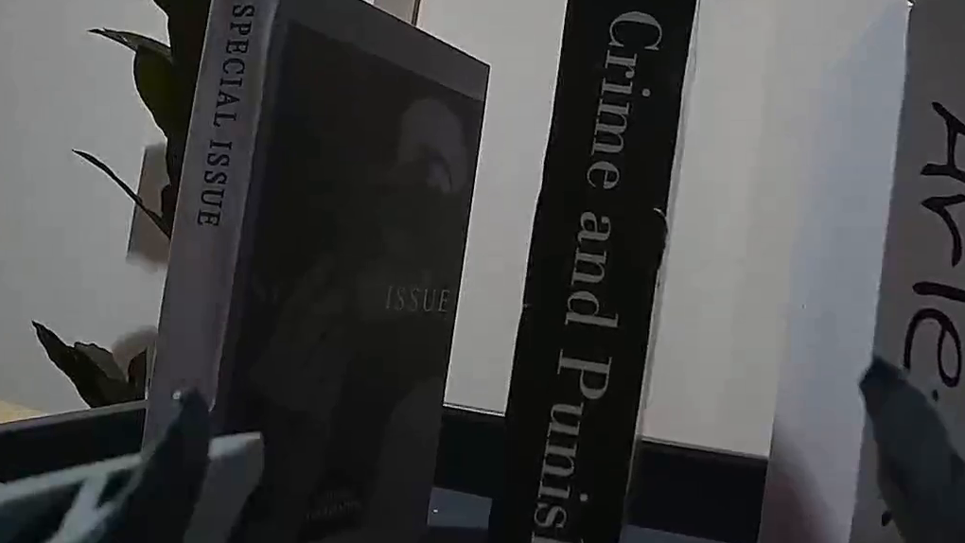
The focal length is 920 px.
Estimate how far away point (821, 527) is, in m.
0.310
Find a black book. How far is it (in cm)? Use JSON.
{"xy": [600, 232], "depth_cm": 28.1}
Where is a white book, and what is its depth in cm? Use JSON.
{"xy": [903, 232], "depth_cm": 28.3}
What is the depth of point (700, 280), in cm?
183.2
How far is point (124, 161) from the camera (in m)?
2.166
